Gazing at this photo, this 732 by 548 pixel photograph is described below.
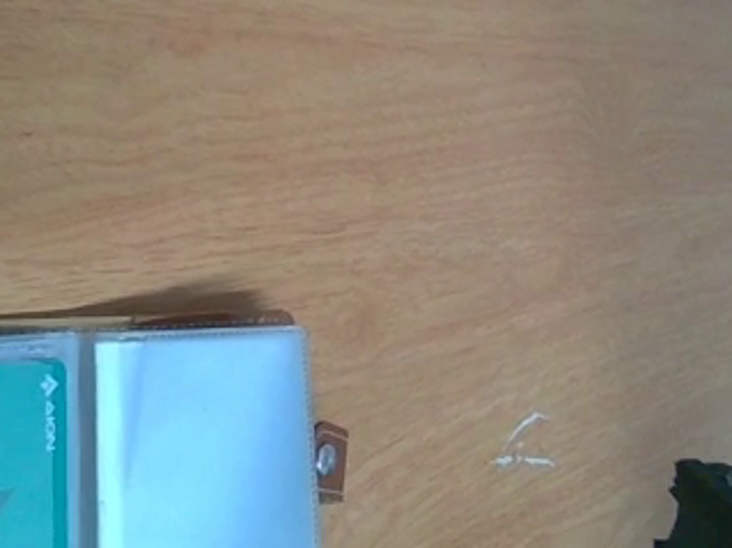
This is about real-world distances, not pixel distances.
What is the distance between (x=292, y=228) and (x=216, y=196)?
0.034m

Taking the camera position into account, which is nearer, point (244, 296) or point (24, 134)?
point (24, 134)

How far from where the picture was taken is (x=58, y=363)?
0.216 metres

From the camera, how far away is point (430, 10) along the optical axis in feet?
1.193

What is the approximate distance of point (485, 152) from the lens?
1.275 ft

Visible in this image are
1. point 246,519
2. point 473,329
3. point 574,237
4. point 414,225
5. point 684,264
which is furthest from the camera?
point 684,264

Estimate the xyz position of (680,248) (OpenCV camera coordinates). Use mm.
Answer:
(174, -15, 534)

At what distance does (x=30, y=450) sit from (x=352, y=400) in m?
0.131

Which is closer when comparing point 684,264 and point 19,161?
point 19,161

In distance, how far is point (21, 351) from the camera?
210mm

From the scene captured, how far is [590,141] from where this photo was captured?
0.459 meters

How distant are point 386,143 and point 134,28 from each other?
0.384ft

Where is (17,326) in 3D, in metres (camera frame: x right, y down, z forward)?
(-0.088, 0.014, 0.219)

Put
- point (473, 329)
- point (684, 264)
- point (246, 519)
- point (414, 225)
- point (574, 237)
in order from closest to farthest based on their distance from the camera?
point (246, 519) < point (414, 225) < point (473, 329) < point (574, 237) < point (684, 264)

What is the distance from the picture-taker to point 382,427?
0.328m

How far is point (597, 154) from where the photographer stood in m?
0.465

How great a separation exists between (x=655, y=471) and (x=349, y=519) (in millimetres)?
231

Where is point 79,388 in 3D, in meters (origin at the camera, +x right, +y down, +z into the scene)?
(-0.072, 0.029, 0.221)

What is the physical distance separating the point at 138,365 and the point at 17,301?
0.117 ft

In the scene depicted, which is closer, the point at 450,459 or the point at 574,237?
the point at 450,459

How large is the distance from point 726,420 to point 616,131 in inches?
7.63

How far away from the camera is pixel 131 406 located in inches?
9.05

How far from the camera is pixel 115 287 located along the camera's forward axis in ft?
0.798
